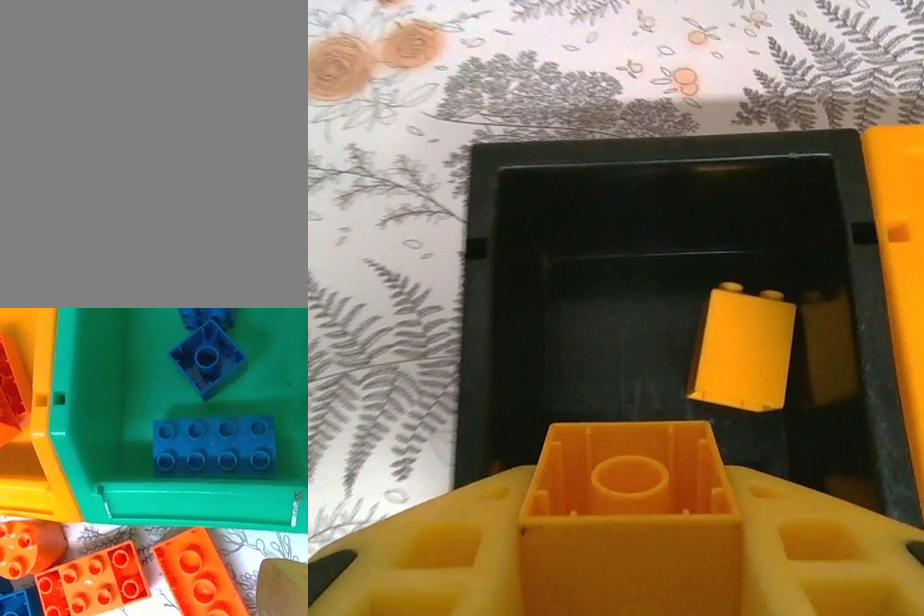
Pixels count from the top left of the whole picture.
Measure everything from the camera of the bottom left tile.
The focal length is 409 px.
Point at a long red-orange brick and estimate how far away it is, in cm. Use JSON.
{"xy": [207, 592], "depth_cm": 21.4}
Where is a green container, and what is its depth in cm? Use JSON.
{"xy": [94, 331], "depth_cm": 21.1}
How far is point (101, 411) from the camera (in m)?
0.218
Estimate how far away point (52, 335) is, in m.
0.195
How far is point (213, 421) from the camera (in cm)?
21.8
